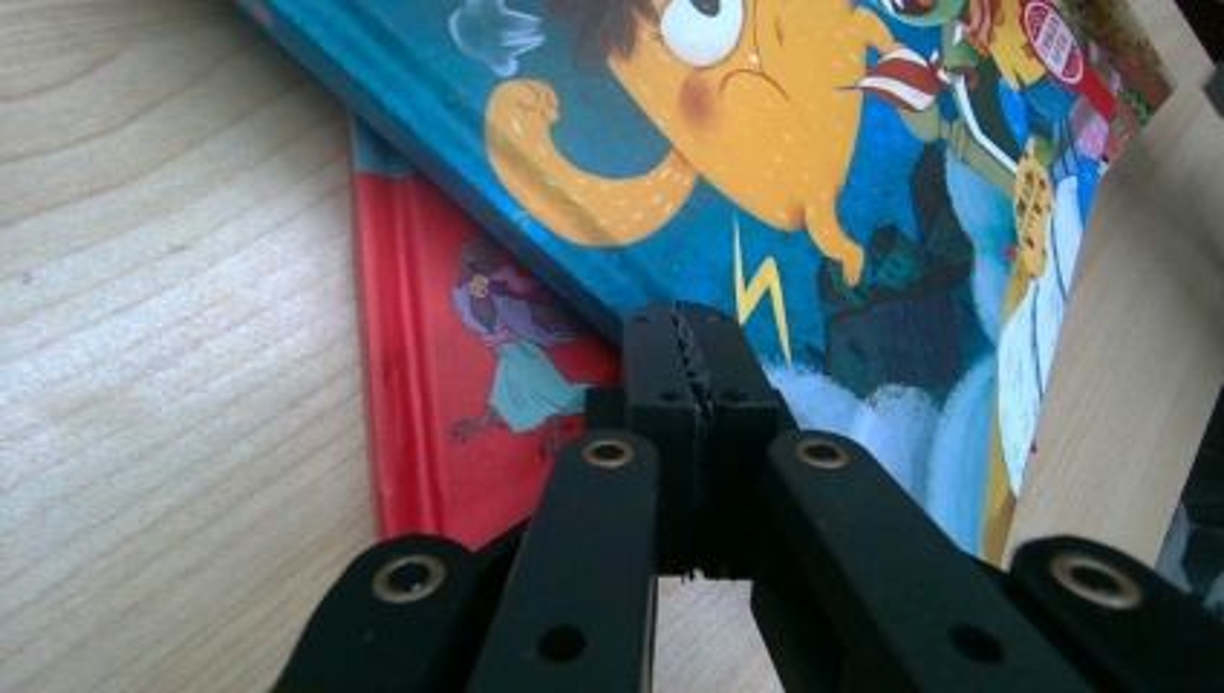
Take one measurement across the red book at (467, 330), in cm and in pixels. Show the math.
Real size: about 3.6 cm
Endpoints: (365, 338), (581, 323)
Size in pixels = sqrt((581 - 365)^2 + (338 - 323)^2) = 217 px
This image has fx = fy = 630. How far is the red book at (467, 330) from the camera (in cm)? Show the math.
Distance = focal length * real size / size in pixels = 630 * 3.6 / 217 = 10.5 cm
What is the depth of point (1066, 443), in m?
0.203
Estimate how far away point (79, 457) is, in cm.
9.2
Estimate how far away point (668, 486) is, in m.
0.081
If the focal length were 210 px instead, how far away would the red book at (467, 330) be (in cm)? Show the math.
Distance = focal length * real size / size in pixels = 210 * 3.6 / 217 = 3.5 cm
